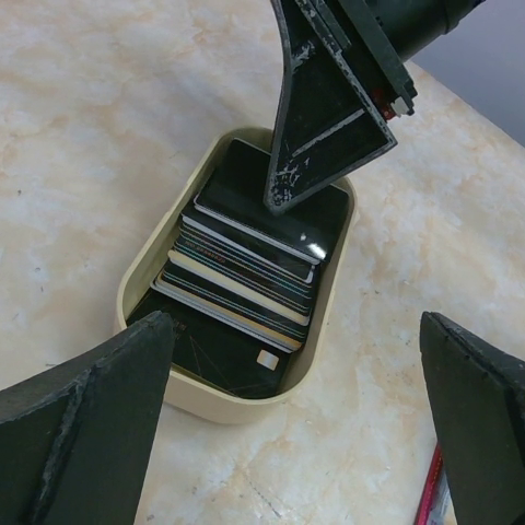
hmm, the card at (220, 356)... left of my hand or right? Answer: Left
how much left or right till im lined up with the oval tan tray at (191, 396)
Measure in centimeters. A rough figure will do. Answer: Left: 5 centimeters
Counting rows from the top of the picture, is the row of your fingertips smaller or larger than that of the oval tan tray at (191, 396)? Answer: Smaller
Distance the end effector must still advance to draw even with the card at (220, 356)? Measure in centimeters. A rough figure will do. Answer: 4 centimeters
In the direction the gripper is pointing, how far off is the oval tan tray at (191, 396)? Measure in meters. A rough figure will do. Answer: 0.01 meters
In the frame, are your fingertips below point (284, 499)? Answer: No
